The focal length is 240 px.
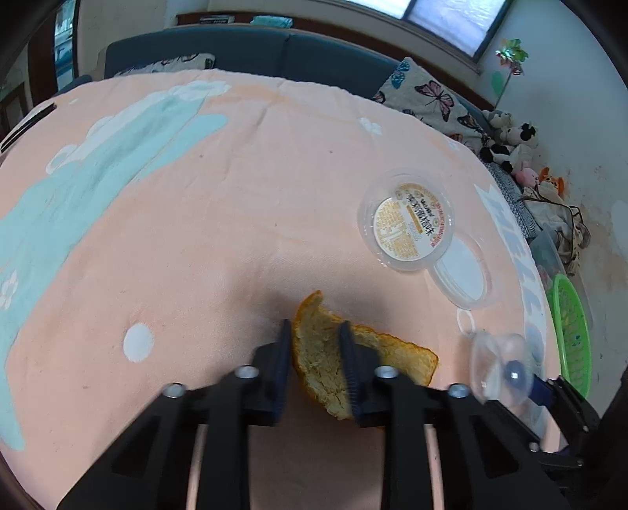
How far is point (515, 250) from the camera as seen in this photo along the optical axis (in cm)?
26.0

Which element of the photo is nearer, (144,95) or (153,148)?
(153,148)

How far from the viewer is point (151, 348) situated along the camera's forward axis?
0.101m

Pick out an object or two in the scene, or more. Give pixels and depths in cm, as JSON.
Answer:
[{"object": "orange peel", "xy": [314, 353], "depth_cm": 10.7}]

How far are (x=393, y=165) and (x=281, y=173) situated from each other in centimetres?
13.6

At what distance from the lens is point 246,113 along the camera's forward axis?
225 millimetres

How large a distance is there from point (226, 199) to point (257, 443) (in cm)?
15.3

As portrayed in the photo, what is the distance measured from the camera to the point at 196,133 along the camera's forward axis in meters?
0.190

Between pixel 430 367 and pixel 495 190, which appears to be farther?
pixel 495 190

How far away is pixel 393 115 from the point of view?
0.348 metres

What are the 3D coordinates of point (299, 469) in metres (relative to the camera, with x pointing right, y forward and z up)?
(-0.007, 0.090, -0.102)

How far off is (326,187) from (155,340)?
0.165 m

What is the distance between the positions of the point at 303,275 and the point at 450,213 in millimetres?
101

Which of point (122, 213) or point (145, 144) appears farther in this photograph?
point (145, 144)

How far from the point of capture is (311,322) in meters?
0.116

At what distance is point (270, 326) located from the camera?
12.5 cm

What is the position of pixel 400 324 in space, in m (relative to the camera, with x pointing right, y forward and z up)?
(0.056, 0.147, -0.037)

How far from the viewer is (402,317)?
15.0cm
